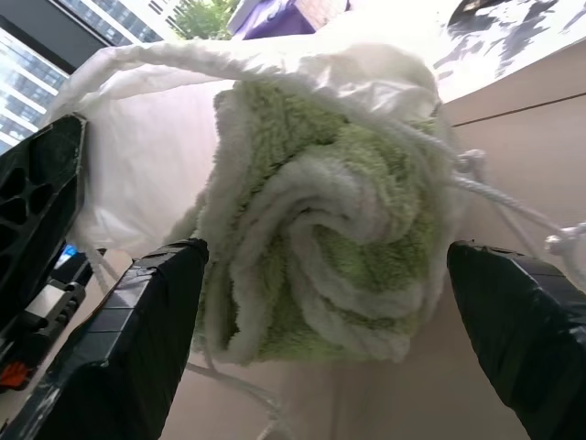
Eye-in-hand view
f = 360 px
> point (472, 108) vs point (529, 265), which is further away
point (472, 108)
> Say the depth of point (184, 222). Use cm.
approximately 11.5 cm
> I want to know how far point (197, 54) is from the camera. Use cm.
approximately 9.9 cm
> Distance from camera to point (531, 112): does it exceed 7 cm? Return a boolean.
true
